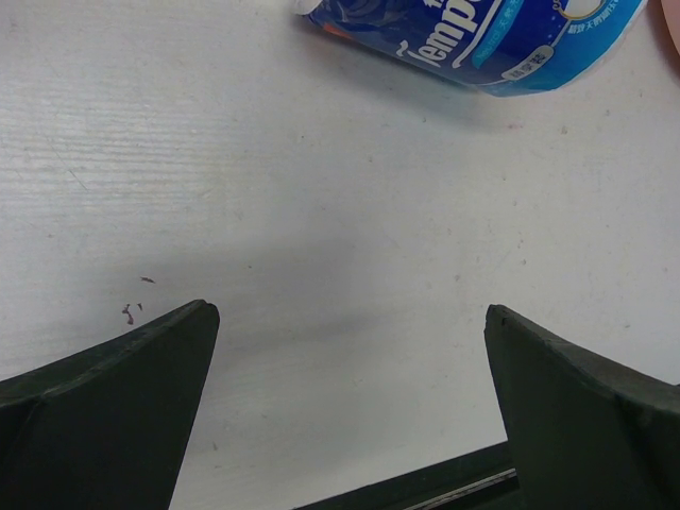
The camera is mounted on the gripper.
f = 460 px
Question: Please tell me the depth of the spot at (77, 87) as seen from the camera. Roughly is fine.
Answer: Around 19 centimetres.

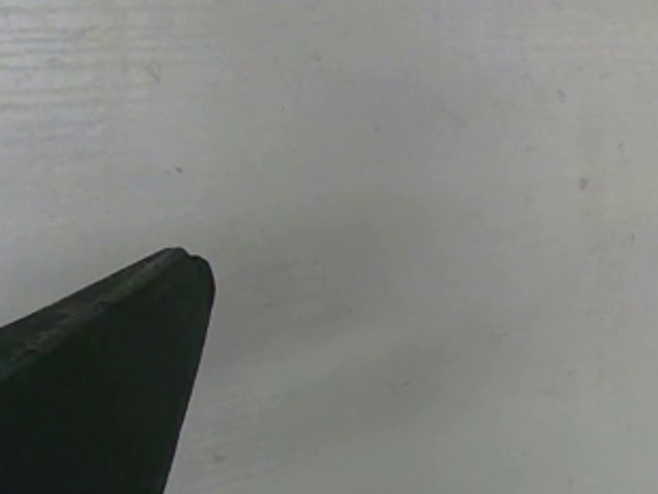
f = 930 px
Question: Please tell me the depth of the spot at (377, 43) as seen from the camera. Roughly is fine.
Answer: Around 25 centimetres.

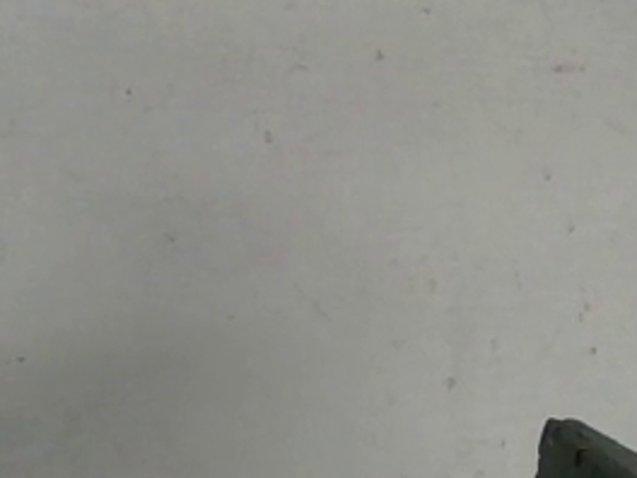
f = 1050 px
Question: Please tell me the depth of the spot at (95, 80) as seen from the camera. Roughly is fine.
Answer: Around 24 centimetres.

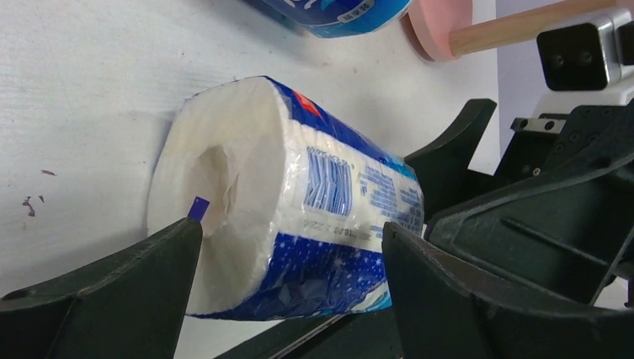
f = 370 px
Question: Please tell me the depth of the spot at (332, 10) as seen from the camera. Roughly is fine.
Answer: Around 21 centimetres.

